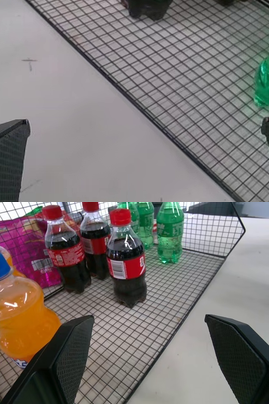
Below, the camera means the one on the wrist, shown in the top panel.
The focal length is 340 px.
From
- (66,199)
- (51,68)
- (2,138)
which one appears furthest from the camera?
(51,68)

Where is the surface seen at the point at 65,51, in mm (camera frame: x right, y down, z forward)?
(-68, -49, 339)

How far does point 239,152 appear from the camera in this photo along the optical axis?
300 mm

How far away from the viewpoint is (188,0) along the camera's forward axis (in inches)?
17.24

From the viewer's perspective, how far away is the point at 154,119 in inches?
11.97

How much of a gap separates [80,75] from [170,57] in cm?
10.0

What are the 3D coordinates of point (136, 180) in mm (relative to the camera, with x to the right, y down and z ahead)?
(1, 61, 263)

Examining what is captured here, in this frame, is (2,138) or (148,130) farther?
(148,130)

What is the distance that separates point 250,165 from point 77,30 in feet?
0.708

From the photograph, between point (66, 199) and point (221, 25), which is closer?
point (66, 199)

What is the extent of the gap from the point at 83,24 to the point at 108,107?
0.378ft

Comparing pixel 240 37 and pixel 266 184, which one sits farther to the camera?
pixel 240 37

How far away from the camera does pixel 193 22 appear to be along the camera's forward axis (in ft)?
1.350

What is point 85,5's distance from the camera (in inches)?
15.46

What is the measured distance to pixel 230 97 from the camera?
342 mm

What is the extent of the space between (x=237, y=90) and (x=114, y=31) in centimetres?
14.2

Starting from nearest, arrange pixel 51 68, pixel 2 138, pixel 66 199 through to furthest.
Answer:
pixel 2 138 → pixel 66 199 → pixel 51 68

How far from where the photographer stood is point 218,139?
30.5 centimetres

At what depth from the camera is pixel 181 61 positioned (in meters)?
0.363

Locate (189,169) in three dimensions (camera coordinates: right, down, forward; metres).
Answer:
(0.044, 0.055, 0.279)

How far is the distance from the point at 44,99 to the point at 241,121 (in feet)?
0.593

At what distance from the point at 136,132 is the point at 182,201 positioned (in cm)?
6.9

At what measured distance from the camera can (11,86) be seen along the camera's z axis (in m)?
0.298
